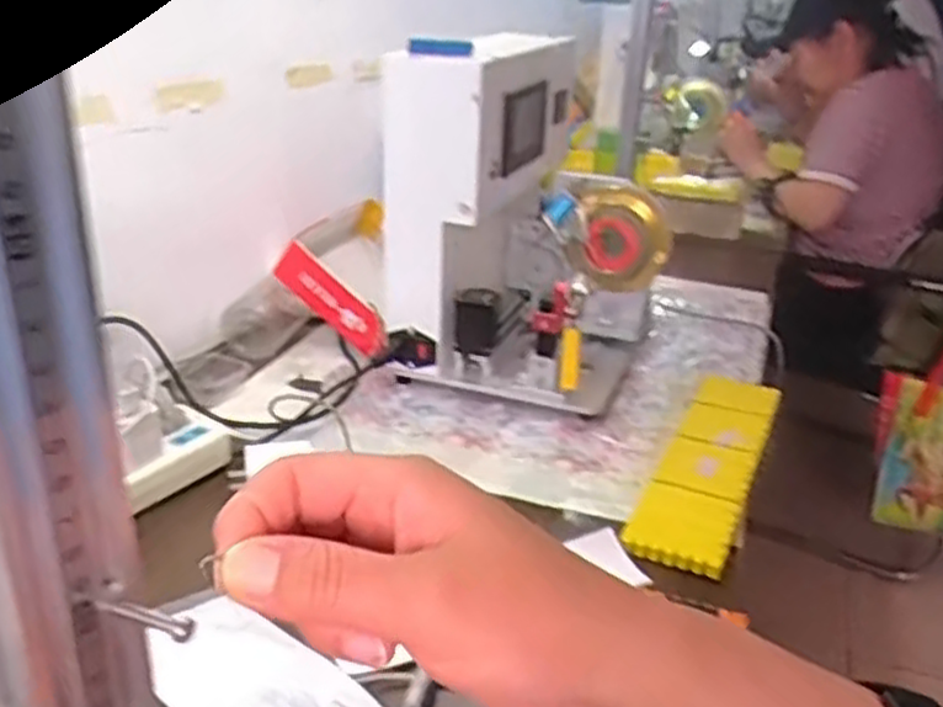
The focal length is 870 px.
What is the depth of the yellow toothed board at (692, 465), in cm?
83.2
